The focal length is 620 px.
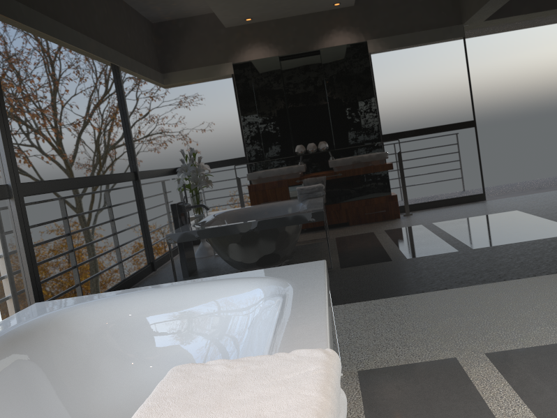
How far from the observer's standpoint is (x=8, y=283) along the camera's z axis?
7.26 metres

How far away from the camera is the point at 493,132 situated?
12.3ft

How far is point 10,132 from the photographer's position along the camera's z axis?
396 cm

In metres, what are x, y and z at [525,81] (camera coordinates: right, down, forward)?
(1.49, -0.77, 3.71)

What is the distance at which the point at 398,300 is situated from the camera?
3790 mm

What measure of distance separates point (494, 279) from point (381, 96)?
1340mm

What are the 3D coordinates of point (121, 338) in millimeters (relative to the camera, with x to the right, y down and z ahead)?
(-646, 530, 2555)

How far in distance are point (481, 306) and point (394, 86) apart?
4.61 ft

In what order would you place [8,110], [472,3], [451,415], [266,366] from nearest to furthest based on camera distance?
[266,366] < [451,415] < [472,3] < [8,110]

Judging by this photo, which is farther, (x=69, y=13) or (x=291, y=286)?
(x=69, y=13)

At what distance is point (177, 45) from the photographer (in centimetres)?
384

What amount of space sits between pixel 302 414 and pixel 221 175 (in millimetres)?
3145

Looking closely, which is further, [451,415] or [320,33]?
[320,33]

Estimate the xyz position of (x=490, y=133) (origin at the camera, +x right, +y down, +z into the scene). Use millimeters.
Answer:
(1295, -461, 3754)

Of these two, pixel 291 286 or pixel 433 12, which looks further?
pixel 433 12

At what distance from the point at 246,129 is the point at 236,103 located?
0.17 meters

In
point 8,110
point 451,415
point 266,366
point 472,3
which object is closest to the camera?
point 266,366

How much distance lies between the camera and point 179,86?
386 cm

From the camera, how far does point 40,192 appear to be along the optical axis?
3.98m

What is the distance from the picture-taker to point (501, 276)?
151 inches

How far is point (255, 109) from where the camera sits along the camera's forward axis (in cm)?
384

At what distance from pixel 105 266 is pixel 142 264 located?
0.79 ft

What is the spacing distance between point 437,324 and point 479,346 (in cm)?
43
